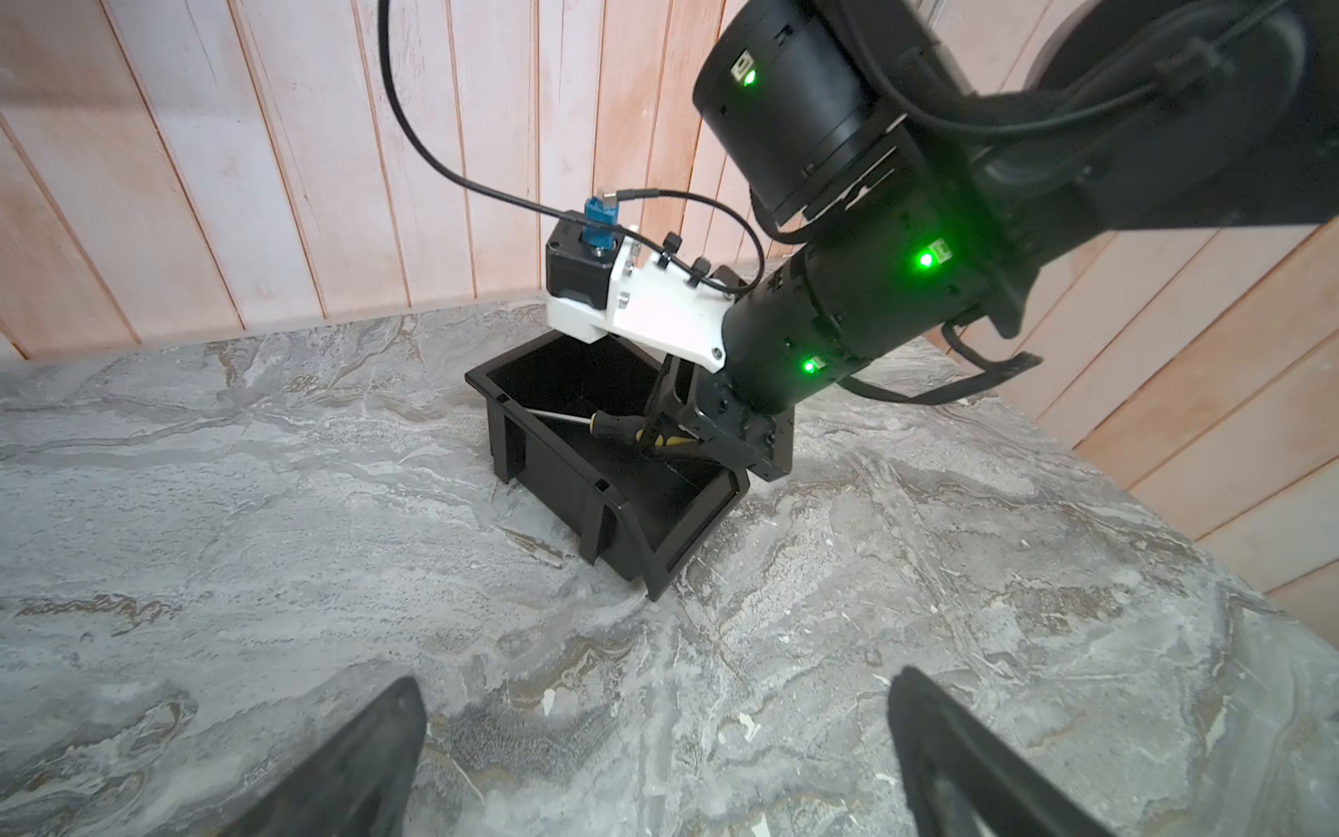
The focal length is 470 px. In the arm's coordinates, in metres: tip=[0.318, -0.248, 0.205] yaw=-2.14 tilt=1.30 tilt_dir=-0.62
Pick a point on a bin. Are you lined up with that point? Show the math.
Bin: at (559, 479)
Where the gripper would land, going straight down: below the picture
Offset right in the picture ≈ -0.040 m
Offset up in the picture ≈ 0.169 m
Picture right, in the arm's axes = (cos(yaw), sin(yaw)) = (cos(-2.14), sin(-2.14)) = (-0.539, -0.842)
Picture up, in the arm's axes = (-sin(yaw), cos(yaw)) = (0.842, -0.539)
Move = offset right × picture right + offset up × picture up = -0.040 × (-0.539, -0.842) + 0.169 × (0.842, -0.539) = (0.164, -0.057) m
Goal = tip + move = (0.318, -0.248) + (0.164, -0.057) = (0.482, -0.305) m
Length of the move = √(0.164² + (-0.057)²) = 0.174 m
Lined up (within 0.02 m)? 0.174 ≥ 0.02, so no
